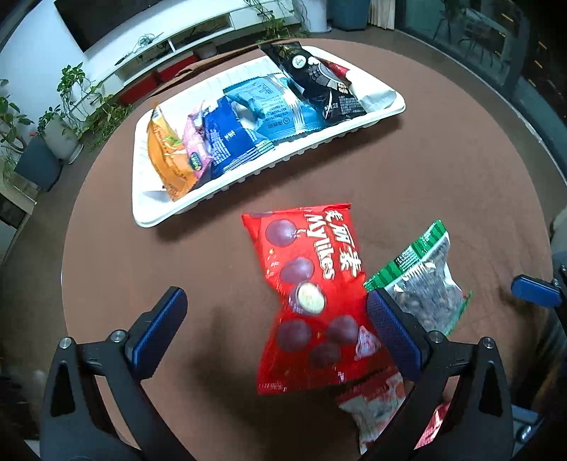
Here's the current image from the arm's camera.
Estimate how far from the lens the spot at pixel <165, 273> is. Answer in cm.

19.2

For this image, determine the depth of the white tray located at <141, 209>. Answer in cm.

17.9

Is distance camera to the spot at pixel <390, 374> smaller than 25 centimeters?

yes

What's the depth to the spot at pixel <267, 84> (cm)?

21.3

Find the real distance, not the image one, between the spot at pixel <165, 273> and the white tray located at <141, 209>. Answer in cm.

6.6

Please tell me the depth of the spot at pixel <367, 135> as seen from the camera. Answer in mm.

214

